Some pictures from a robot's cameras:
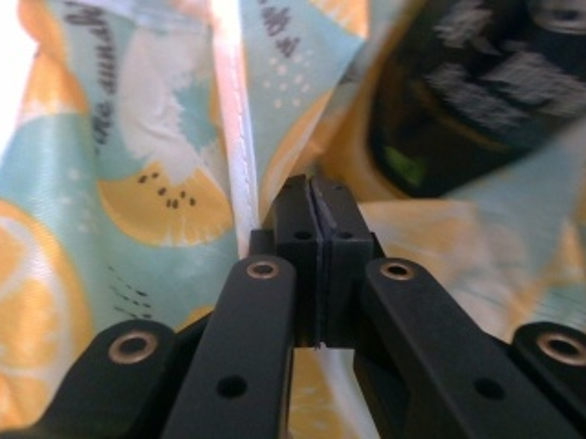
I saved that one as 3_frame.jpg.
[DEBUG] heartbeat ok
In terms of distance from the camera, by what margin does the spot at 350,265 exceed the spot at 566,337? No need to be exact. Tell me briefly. 2 centimetres behind.
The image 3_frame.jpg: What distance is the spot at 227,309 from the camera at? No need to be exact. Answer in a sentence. It's roughly 6 centimetres from the lens.
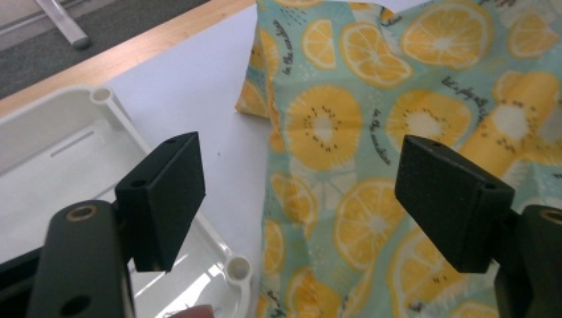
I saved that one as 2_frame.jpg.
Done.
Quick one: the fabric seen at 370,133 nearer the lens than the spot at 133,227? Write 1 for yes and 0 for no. 0
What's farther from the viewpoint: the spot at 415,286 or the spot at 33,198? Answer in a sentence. The spot at 33,198 is further.
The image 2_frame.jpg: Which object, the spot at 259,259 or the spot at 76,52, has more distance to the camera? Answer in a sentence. The spot at 76,52 sits farther back.
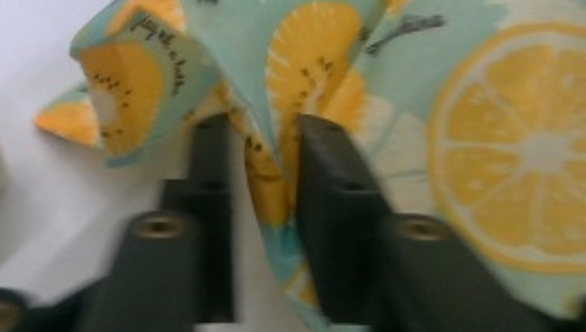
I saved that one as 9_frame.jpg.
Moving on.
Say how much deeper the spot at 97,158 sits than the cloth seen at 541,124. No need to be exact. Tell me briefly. Approximately 7 centimetres.
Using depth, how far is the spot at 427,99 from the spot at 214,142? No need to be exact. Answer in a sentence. I get 5 centimetres.
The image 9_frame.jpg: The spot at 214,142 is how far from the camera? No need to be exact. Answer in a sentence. It's 10 centimetres away.
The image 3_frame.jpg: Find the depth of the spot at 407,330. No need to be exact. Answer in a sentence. It's roughly 7 centimetres from the lens.
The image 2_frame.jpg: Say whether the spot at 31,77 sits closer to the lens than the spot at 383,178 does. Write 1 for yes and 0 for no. 0
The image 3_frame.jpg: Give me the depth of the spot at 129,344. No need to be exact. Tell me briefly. Maybe 6 centimetres.
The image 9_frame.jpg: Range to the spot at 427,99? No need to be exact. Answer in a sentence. Its depth is about 12 centimetres.
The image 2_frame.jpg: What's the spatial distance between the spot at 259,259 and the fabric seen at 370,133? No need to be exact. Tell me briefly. Estimated: 11 centimetres.
